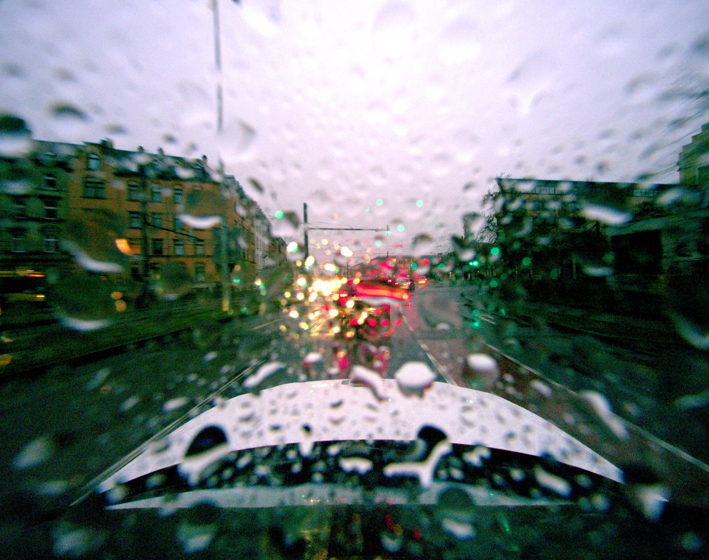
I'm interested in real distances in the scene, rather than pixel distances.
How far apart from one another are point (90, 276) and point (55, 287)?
51.1 ft

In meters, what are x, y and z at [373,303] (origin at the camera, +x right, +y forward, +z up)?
(0.42, 7.76, -0.72)

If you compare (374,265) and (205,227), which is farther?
(205,227)

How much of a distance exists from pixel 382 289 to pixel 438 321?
2951 mm

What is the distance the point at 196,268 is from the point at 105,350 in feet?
114

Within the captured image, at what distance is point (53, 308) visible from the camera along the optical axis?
17681mm

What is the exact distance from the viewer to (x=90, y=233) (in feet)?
104

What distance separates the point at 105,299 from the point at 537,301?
42.4m

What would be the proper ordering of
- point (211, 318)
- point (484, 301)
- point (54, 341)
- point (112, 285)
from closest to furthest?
1. point (54, 341)
2. point (211, 318)
3. point (484, 301)
4. point (112, 285)

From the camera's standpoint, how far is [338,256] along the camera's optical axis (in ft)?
25.4

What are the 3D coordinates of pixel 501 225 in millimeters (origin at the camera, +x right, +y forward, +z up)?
(13086, 24423, 4796)

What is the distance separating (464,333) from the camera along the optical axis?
23.6 ft

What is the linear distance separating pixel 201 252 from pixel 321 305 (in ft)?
114

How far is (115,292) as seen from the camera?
3223 cm

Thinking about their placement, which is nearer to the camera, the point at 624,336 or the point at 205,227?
the point at 624,336

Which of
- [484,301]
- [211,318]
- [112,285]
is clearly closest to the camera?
[211,318]

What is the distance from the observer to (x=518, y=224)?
61.3 ft

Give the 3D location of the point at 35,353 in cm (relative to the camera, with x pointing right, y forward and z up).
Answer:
(-598, 490, -138)

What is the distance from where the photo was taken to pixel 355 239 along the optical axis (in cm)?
788

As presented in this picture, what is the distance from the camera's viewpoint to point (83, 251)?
103ft

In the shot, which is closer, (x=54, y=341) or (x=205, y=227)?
(x=54, y=341)

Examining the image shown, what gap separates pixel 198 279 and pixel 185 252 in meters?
3.85

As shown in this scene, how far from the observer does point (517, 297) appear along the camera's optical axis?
53.5 ft
